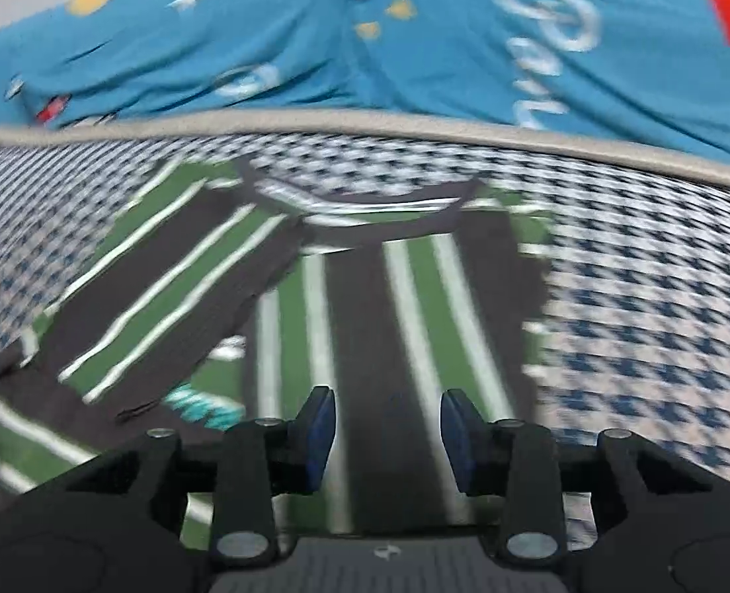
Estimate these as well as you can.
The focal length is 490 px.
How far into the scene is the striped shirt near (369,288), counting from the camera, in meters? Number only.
0.270
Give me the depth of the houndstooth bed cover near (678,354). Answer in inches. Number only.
8.5
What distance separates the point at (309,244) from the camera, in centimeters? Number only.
30.0
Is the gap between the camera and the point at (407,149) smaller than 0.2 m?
no
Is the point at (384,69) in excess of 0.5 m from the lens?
no
